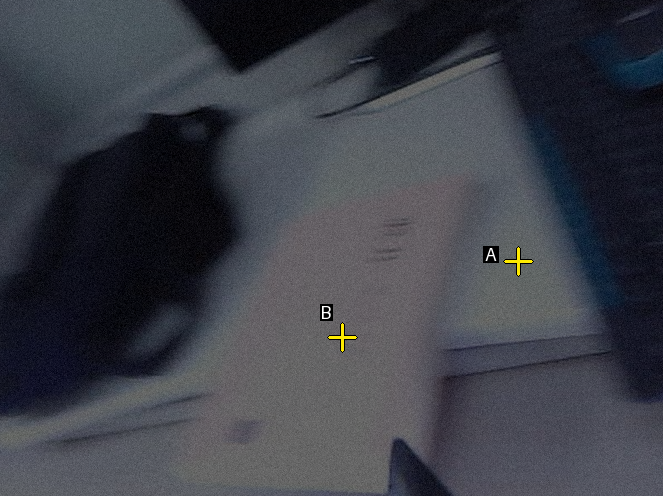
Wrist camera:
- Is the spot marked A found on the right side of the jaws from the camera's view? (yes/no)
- yes
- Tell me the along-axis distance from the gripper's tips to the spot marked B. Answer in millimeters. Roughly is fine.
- I'd say 259 mm.
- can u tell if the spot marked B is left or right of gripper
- The answer is right.
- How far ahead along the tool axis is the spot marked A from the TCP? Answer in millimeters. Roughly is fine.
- Roughly 270 mm ahead of the tips.
